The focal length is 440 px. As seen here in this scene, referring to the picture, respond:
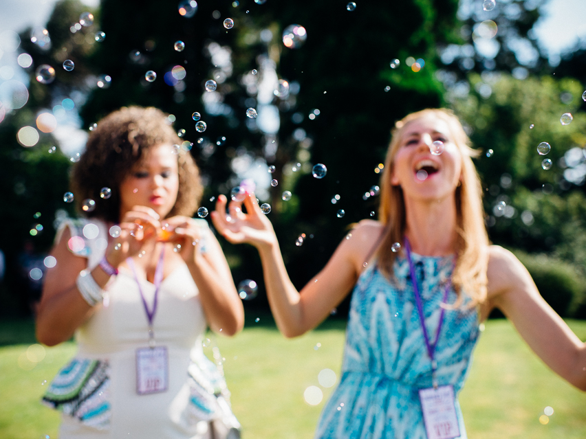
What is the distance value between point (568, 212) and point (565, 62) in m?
12.3

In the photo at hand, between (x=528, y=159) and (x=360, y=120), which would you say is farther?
(x=528, y=159)

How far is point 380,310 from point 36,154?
13.7 metres

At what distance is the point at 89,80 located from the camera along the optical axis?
844 inches

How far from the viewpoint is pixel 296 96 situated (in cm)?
1086

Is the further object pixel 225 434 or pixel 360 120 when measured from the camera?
pixel 360 120

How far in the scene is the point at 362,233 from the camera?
1.73m

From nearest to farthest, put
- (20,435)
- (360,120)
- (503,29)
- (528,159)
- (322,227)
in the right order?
(20,435) → (360,120) → (322,227) → (528,159) → (503,29)

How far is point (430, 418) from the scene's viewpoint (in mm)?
1393

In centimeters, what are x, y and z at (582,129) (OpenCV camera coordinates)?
(1011, -315, 1560)

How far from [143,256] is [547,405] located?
4553 mm

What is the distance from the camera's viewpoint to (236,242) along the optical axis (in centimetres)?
168

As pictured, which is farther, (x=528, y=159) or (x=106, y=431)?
(x=528, y=159)

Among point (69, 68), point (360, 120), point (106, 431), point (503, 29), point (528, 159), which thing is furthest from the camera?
point (503, 29)

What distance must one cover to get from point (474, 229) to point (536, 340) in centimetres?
42

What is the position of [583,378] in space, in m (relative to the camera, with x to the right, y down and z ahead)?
(0.93, 0.51, 1.42)

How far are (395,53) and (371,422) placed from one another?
906cm

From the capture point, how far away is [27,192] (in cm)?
1258

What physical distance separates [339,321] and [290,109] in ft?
19.0

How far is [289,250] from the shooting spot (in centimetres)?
1088

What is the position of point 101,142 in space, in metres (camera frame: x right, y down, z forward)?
(-0.76, -0.31, 1.75)

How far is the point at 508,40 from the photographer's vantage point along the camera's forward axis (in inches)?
760

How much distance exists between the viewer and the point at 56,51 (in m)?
21.1
